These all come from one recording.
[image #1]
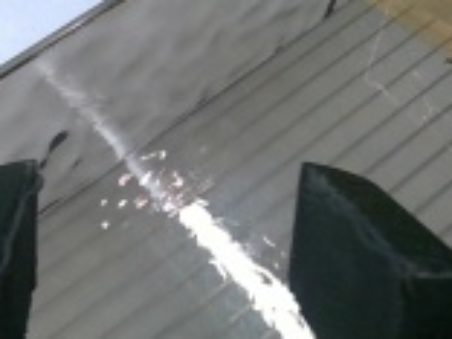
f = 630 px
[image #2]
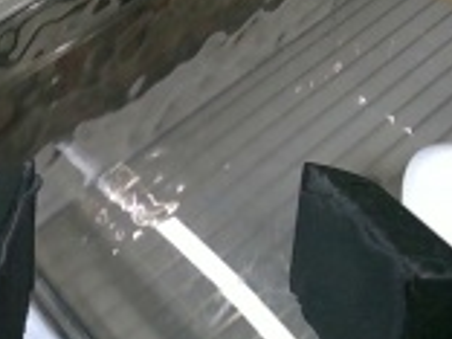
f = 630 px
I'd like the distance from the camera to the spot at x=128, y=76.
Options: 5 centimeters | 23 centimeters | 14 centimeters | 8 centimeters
23 centimeters
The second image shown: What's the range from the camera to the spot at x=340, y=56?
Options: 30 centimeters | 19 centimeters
30 centimeters
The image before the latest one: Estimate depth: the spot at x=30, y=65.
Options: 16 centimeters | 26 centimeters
16 centimeters
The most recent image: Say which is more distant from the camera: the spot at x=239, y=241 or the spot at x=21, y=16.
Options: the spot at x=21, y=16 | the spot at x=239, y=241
the spot at x=239, y=241
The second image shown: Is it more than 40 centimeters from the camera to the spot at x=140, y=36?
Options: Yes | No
No
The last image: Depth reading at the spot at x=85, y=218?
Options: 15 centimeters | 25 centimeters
25 centimeters
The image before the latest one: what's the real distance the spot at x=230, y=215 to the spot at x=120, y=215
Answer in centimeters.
4 centimeters
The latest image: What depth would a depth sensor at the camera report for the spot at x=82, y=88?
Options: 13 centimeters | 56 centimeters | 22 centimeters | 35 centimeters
22 centimeters
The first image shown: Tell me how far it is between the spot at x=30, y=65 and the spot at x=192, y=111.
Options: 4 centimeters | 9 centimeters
9 centimeters
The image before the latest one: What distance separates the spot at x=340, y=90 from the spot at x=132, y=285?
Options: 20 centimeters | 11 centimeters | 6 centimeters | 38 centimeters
11 centimeters
